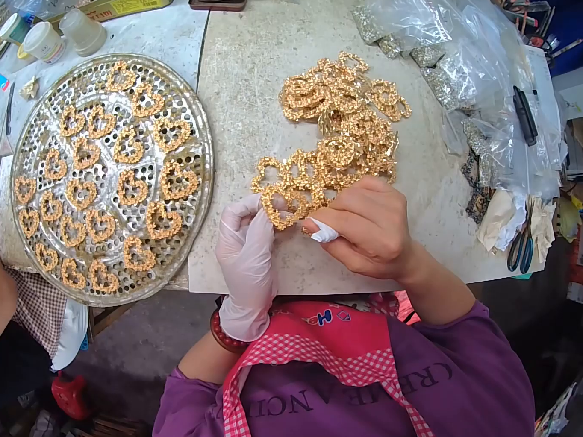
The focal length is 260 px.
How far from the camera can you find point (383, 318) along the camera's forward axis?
0.963 ft

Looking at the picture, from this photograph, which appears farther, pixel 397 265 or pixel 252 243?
pixel 252 243

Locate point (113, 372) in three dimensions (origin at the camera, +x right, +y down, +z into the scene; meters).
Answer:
(-0.919, 0.809, 0.971)

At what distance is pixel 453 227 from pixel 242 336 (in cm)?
35.2

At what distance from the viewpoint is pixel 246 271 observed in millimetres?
252

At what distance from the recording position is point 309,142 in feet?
1.066

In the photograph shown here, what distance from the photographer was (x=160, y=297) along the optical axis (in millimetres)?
1023

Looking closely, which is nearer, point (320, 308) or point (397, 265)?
point (397, 265)

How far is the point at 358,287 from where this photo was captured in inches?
13.50

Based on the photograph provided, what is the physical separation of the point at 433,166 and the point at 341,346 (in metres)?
0.287

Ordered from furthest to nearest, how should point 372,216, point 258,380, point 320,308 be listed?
1. point 320,308
2. point 258,380
3. point 372,216

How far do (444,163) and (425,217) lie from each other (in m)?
0.094

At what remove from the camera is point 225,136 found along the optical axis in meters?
0.309

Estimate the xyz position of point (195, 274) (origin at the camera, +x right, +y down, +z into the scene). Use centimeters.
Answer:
(-11.9, 7.0, 30.8)

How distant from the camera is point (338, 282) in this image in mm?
338

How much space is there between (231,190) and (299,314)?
0.620 feet

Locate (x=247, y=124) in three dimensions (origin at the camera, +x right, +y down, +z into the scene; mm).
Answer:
(-53, -118, 313)

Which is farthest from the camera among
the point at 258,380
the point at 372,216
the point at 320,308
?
the point at 320,308

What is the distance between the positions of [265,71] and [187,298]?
102.0cm

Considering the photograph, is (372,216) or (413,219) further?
(413,219)

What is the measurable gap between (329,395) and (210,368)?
19.1cm

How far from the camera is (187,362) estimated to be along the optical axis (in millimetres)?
336

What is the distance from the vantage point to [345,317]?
306 mm
